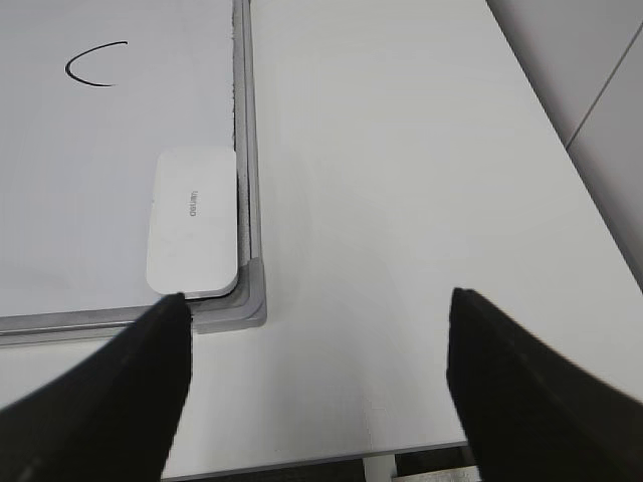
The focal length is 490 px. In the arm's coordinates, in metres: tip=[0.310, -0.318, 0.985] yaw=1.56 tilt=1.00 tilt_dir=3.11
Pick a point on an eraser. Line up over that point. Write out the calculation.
Eraser: at (192, 223)
Where the gripper would land: (298, 452)
Error right in the picture ≈ -0.078 m
Error up in the picture ≈ 0.146 m
Picture right, in the arm's axes = (cos(yaw), sin(yaw)) = (cos(1.56), sin(1.56)) = (0.011, 1.000)
Picture up, in the arm's axes = (-sin(yaw), cos(yaw)) = (-1.000, 0.011)
Move = error right × picture right + error up × picture up = -0.078 × (0.011, 1.000) + 0.146 × (-1.000, 0.011) = (-0.147, -0.076) m
Goal = tip + move = (0.310, -0.318) + (-0.147, -0.076) = (0.163, -0.394) m
Length of the move = √((-0.147)² + (-0.076)²) = 0.165 m
Already lined up (within 0.02 m)? 0.165 ≥ 0.02, so no
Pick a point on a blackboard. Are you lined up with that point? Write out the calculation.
Blackboard: at (81, 181)
Where the gripper would land: (298, 452)
Error right in the picture ≈ -0.176 m
Error up in the picture ≈ 0.202 m
Picture right, in the arm's axes = (cos(yaw), sin(yaw)) = (cos(1.56), sin(1.56)) = (0.011, 1.000)
Picture up, in the arm's axes = (-sin(yaw), cos(yaw)) = (-1.000, 0.011)
Move = error right × picture right + error up × picture up = -0.176 × (0.011, 1.000) + 0.202 × (-1.000, 0.011) = (-0.204, -0.174) m
Goal = tip + move = (0.310, -0.318) + (-0.204, -0.174) = (0.106, -0.492) m
Length of the move = √((-0.204)² + (-0.174)²) = 0.268 m
Lined up (within 0.02 m)? 0.268 ≥ 0.02, so no
